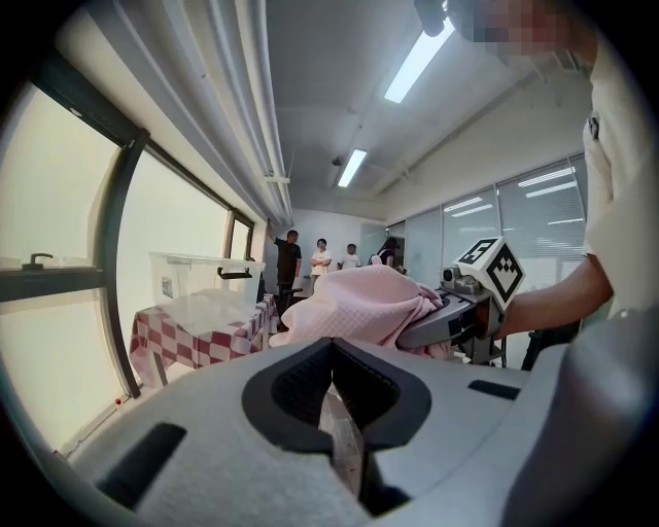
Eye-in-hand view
The z-distance from the camera to the spot at pixel (401, 164) is 287 cm.
The picture puts the spot at pixel (259, 224) at a depth of 290 cm.
The straight-line distance between the spot at pixel (259, 224) and the spot at pixel (439, 279) is 353 cm.
Of the spot at pixel (332, 118) and the spot at pixel (439, 279), the shallower in depth is the spot at pixel (332, 118).
The spot at pixel (308, 182) and the spot at pixel (252, 351) differ in depth, and the closer of them is the spot at pixel (252, 351).
